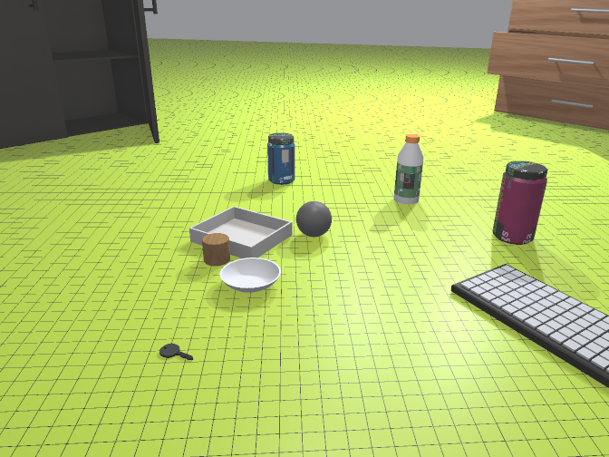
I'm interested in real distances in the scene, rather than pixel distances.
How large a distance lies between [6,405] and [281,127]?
1.295 metres

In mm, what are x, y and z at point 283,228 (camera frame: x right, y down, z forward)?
(-38, 1, 894)

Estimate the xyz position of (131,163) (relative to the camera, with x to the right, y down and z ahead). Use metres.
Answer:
(-0.447, -0.168, 1.306)

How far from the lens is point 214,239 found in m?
0.816

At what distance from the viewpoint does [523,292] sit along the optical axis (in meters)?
0.716

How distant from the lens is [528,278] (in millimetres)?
752

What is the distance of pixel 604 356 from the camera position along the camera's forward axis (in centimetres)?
58.3

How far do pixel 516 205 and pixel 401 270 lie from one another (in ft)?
0.833

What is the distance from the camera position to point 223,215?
0.956m

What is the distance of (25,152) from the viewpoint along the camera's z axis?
1377 millimetres

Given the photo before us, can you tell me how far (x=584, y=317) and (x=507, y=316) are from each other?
10.7 cm

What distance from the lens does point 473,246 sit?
2.923 feet

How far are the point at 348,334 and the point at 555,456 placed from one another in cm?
27.5

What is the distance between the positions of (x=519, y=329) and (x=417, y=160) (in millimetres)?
479

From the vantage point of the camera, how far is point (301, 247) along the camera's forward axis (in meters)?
0.880

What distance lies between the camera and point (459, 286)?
735mm

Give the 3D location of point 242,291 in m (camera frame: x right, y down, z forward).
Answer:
(-0.091, 0.093, 0.729)
